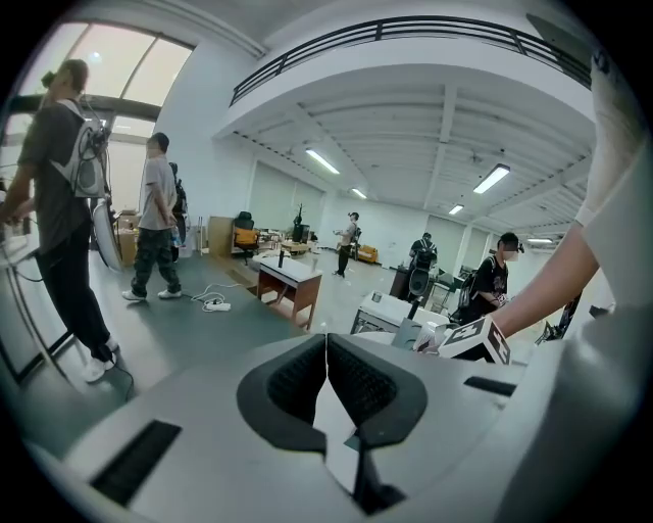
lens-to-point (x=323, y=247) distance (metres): 6.70
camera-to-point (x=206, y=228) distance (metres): 3.20
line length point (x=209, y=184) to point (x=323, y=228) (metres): 4.45
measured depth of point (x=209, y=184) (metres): 2.96
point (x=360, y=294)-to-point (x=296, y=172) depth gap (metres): 1.60
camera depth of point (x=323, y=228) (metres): 6.48
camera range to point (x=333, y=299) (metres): 3.06
